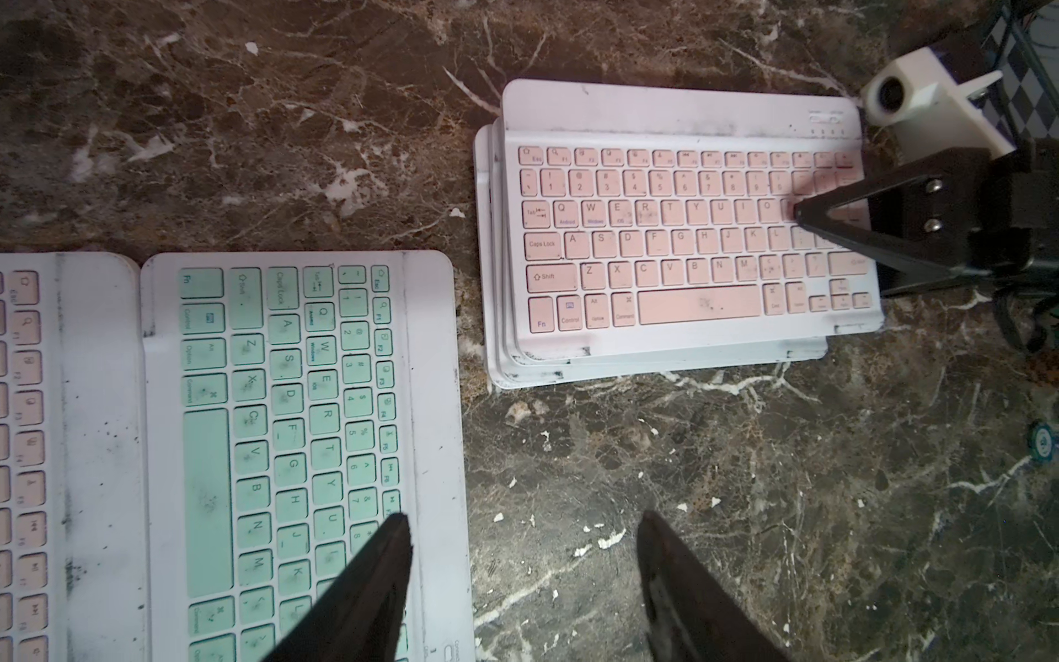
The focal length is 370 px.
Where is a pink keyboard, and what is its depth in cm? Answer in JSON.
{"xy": [663, 235], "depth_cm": 22.8}
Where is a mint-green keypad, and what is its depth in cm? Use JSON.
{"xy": [248, 380], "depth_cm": 19.0}
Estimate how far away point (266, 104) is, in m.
0.20
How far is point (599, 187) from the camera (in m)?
0.22
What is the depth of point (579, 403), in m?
0.25
